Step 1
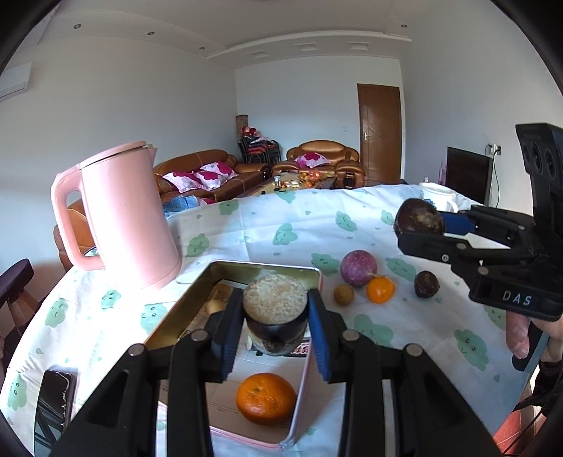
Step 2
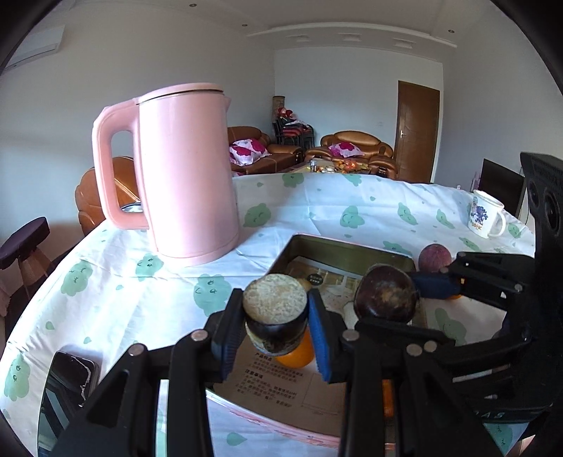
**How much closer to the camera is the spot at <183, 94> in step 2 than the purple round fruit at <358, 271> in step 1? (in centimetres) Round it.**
9

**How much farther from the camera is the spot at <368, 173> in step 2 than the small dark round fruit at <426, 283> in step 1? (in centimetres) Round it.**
192

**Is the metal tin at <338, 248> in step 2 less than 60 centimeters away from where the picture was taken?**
Yes

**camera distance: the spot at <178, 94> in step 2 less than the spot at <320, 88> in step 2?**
Yes

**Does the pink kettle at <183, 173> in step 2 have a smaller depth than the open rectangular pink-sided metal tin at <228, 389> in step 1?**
No

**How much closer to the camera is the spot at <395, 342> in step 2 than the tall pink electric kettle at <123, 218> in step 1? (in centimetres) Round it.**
16

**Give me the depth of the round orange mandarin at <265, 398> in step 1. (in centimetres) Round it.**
13

